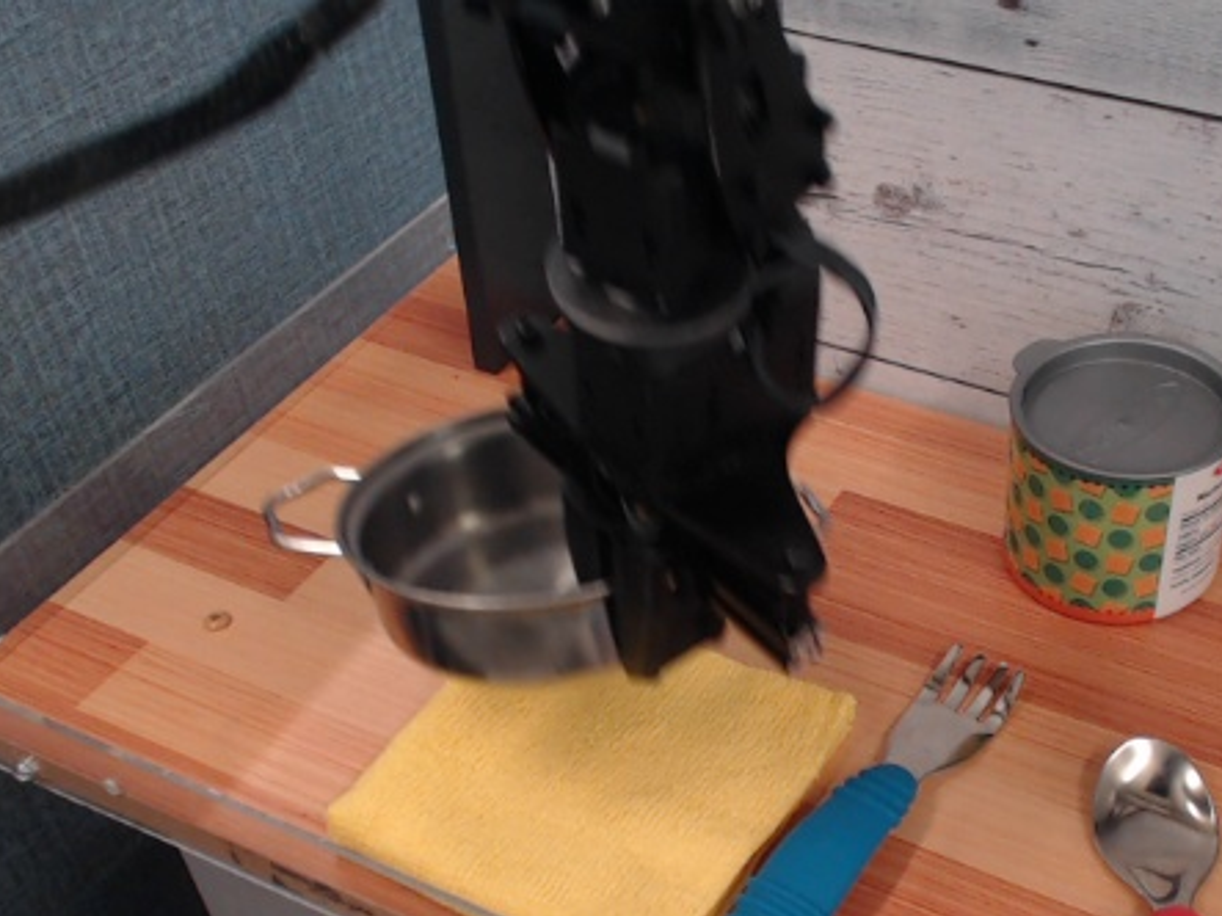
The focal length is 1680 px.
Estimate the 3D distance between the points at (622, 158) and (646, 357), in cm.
4.1
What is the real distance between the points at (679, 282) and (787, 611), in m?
0.075
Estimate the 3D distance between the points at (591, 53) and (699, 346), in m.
0.057
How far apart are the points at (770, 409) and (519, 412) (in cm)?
7.2
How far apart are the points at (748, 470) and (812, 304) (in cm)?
3.7
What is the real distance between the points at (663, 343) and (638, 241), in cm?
2.0
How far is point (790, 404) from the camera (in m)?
0.366
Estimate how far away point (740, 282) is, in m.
0.325
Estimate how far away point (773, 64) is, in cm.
28.7
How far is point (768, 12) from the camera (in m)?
0.277
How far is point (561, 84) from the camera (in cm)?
30.7
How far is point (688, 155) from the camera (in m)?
0.293
